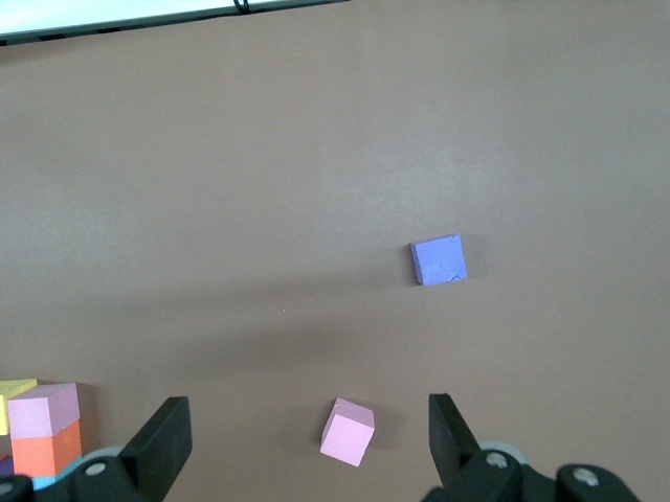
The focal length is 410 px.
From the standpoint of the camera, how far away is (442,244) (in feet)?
1.787

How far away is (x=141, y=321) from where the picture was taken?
63.3cm

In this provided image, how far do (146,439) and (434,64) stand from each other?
0.610 metres

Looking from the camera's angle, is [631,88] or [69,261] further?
[69,261]

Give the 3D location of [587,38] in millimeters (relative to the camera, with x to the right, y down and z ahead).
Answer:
(360, -309, 576)

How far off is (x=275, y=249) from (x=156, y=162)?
227 mm

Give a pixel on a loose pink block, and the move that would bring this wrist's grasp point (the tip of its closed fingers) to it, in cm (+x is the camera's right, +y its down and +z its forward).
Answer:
(348,430), offset (2.6, 18.9, 40.0)

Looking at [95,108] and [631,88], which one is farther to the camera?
[95,108]

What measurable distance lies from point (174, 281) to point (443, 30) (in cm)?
55.1

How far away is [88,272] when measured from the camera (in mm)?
632

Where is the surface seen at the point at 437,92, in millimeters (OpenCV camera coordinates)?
(146, -235, 592)

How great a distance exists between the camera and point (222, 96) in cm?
60.8

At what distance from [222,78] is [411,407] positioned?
57.6 cm

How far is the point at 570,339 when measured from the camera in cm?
60.2

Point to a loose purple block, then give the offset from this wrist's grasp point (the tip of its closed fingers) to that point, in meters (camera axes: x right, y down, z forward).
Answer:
[440, 259], offset (0.149, -0.050, 0.382)

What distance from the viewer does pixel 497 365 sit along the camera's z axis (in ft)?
1.998

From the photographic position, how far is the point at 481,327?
607 millimetres

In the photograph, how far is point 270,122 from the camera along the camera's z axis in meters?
0.606
